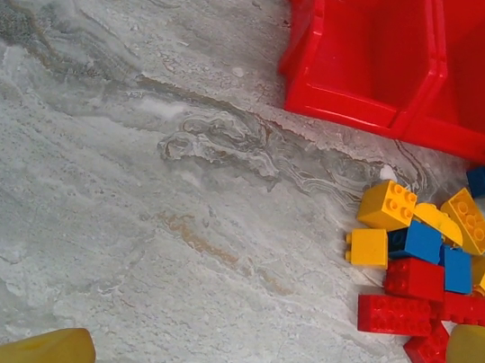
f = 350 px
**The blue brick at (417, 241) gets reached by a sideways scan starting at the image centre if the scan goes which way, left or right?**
Right.

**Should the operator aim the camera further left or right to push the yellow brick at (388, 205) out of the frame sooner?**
Left.

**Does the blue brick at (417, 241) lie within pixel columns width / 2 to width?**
Yes.

